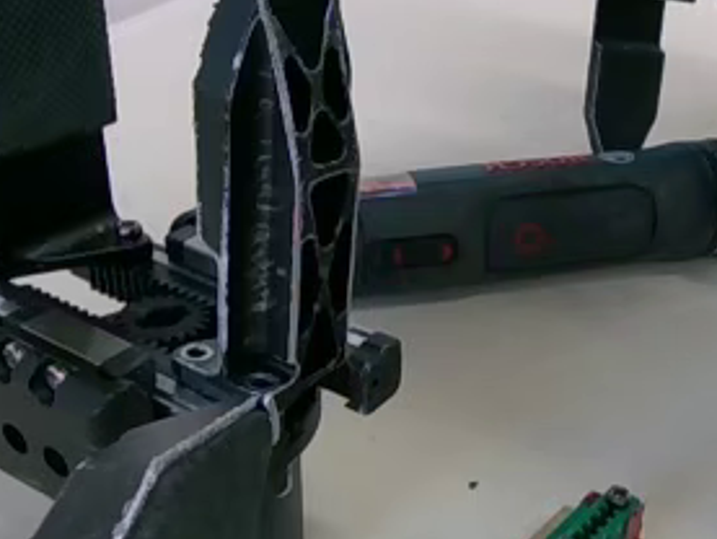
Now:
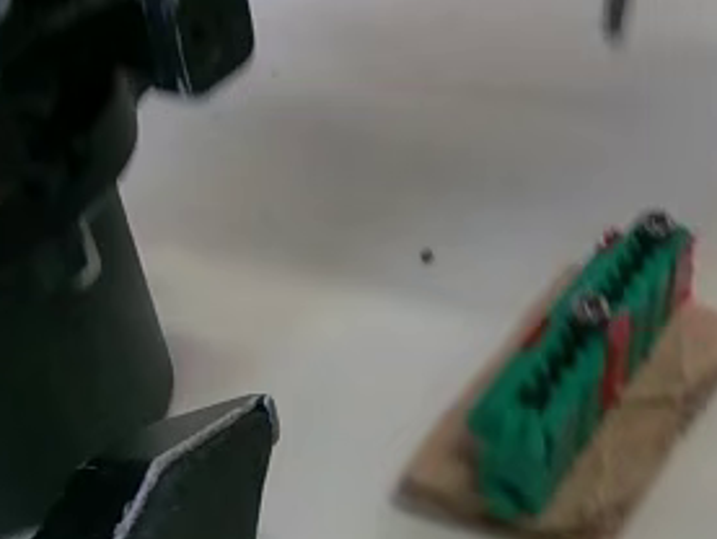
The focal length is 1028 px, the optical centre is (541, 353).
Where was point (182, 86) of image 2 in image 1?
[361, 409]
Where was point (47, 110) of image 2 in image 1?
[293, 415]
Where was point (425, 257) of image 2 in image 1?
[473, 485]
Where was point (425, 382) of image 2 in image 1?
out of view
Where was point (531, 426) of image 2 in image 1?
out of view
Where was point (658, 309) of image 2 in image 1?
out of view
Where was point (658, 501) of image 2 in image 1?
out of view
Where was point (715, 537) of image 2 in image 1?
out of view
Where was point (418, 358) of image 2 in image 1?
out of view
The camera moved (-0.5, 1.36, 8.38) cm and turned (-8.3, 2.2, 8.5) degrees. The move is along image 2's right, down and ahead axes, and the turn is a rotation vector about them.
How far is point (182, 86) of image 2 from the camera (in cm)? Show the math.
Same point in image 1: (361, 409)
Lens distortion: small
Without the rotation = (361, 409) rotated by (8.3, -2.2, -8.5) degrees = (319, 289)
Disparity in y = 289 - 86 = 203 px
Pixels from centre = 289 - 353 = -64 px
Depth = (focal length * move down - pixels from centre * move ahead) / disparity = (1028 * 1.36 - (-64) * 8.38) / 203 = (1398.08 - (-536.32)) / 203 = 1934.4 / 203 = 9.5 cm
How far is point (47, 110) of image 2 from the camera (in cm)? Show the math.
Same point in image 1: (293, 415)
Lens distortion: small
Without the rotation = (293, 415) rotated by (8.3, -2.2, -8.5) degrees = (252, 306)
Disparity in x = 252 - 47 = 205 px
Pixels from centre = 252 - 541 = -289 px
Depth = (focal length * move right - pixels from centre * move ahead) / disparity = (1028 * (-0.5) - (-289) * 8.38) / 205 = (-514 - (-2421.82)) / 205 = 1907.82 / 205 = 9.3 cm
